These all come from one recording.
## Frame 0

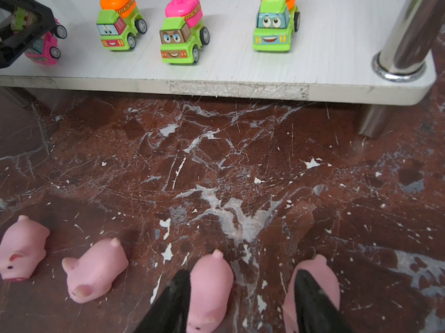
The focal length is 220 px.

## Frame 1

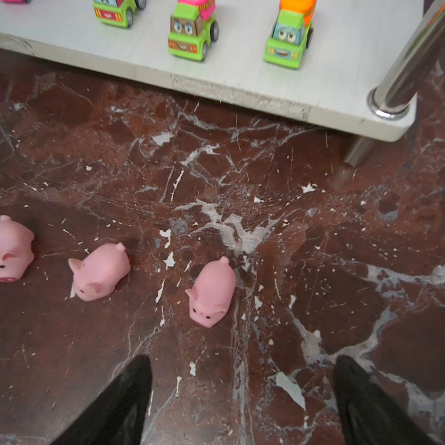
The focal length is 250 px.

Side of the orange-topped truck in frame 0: left.
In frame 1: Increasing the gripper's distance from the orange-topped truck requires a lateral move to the left.
